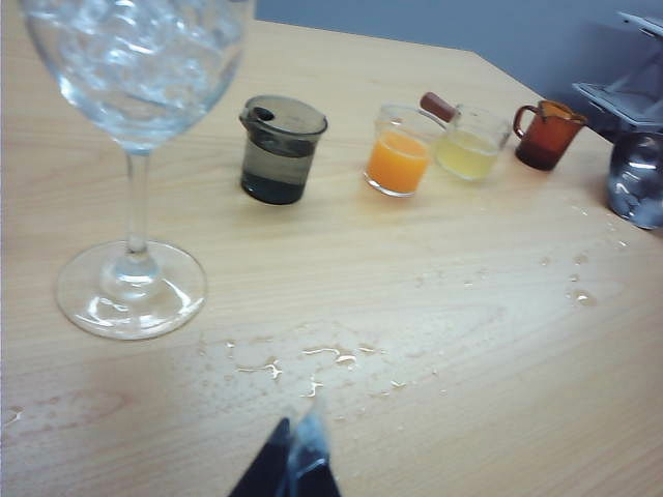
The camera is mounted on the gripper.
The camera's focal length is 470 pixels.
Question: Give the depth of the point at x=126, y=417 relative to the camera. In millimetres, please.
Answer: 203

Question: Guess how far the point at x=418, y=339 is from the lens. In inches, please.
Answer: 11.3

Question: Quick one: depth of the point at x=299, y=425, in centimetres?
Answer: 22.3

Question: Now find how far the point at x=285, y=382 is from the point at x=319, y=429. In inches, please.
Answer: 1.2

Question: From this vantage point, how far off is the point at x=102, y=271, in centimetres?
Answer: 25.7

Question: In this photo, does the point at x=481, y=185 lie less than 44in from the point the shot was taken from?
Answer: yes

